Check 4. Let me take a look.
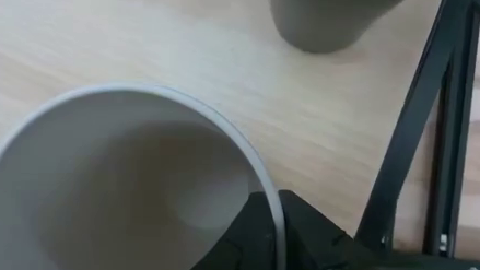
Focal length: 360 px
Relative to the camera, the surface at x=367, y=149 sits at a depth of 20.9 cm.
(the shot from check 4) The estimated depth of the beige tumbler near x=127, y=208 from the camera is 15.4 cm.
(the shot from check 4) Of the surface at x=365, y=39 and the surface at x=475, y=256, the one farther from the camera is the surface at x=475, y=256.
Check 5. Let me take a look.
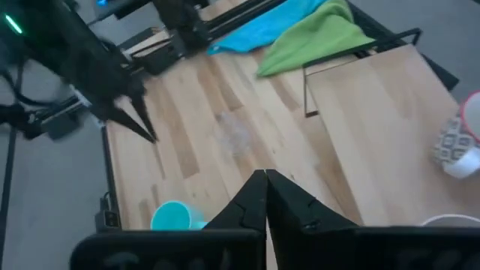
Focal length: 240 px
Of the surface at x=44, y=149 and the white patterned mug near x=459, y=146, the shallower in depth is the white patterned mug near x=459, y=146.
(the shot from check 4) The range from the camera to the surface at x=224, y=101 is 21.6 cm.
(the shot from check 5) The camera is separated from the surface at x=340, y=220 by 6.2 cm.
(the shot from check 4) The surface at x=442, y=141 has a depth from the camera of 33.7 cm.
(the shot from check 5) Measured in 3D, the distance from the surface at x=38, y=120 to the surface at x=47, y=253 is 136.8 cm.
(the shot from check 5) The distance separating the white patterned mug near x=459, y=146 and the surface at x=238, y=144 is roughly 42.0 cm.
